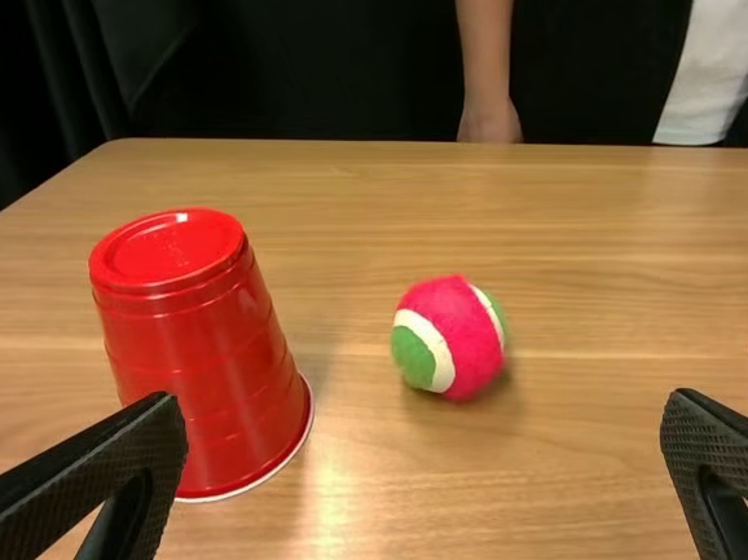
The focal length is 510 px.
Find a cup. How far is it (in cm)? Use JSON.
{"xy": [183, 300], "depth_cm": 19.4}
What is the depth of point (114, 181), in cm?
51.0
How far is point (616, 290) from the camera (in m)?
0.370
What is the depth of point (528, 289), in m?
0.371
